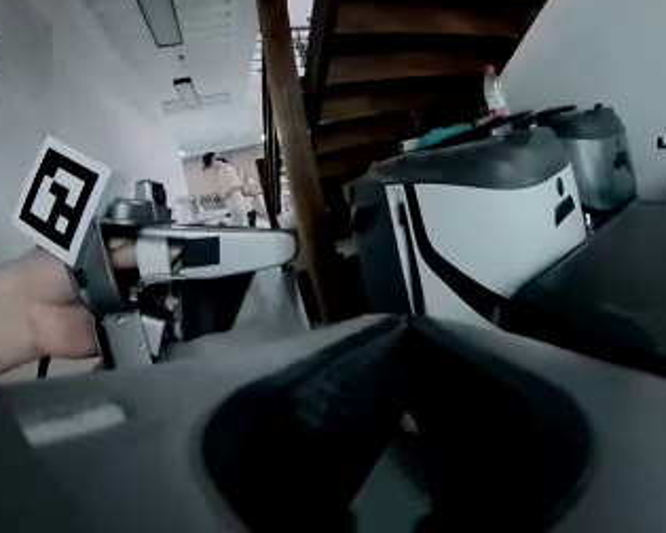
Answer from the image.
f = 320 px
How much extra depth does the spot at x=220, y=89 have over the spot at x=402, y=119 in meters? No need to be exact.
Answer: 2.3
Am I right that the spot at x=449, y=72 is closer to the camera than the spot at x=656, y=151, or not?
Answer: nope
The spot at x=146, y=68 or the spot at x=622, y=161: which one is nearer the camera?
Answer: spot at x=622, y=161
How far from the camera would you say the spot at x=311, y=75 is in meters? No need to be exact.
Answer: 1.3
